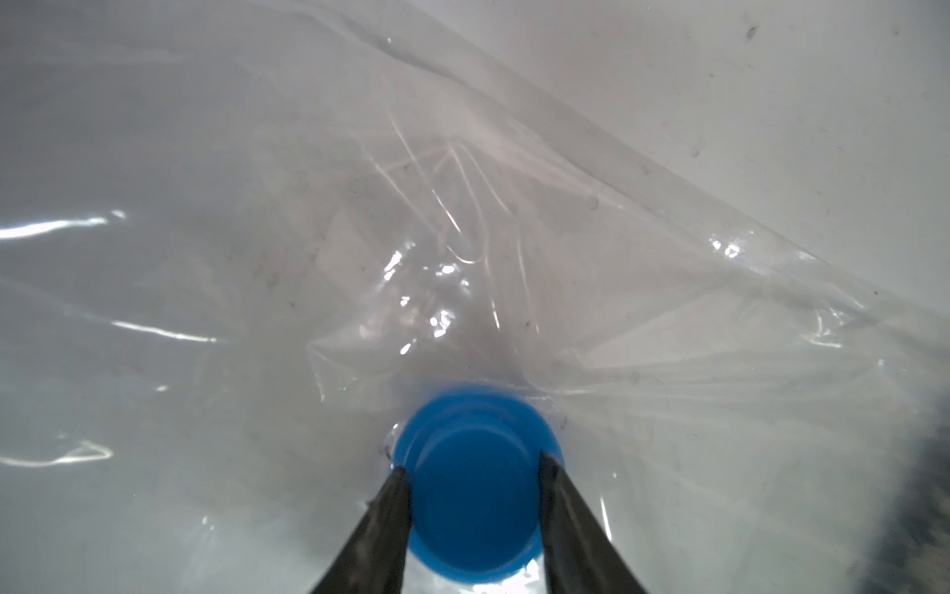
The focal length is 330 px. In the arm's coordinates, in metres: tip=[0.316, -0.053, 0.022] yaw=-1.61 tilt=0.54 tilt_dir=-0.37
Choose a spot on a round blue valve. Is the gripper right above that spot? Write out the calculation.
Round blue valve: pixel (473, 503)
Going straight down, the gripper lands at: (473, 478)
Error right in the image: about -0.002 m
Error up in the image: about -0.001 m
Image right, in the arm's axes = (cos(yaw), sin(yaw)) = (cos(-1.61), sin(-1.61)) = (-0.039, -0.999)
Image up, in the arm's axes = (-sin(yaw), cos(yaw)) = (0.999, -0.039)
Move = error right * image right + error up * image up = -0.002 * (-0.039, -0.999) + (-0.001) * (0.999, -0.039) = (-0.001, 0.002) m
New position = tip + move = (0.316, -0.053) + (-0.001, 0.002) = (0.315, -0.051) m
Distance to move = sqrt((-0.001)^2 + 0.002^2) = 0.002 m
Lined up (within 0.02 m)? 0.002 < 0.02, so yes
